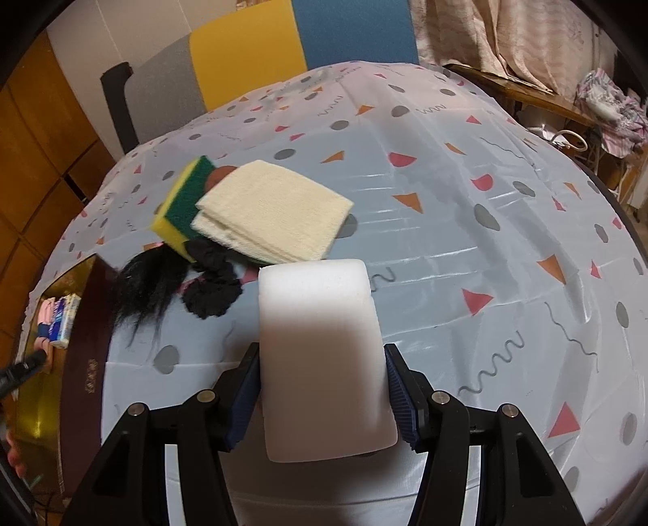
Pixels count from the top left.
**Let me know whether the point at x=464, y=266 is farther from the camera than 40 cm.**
No

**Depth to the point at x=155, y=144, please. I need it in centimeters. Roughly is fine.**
~54 cm

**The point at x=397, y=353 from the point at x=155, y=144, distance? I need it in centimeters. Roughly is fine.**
~82 cm

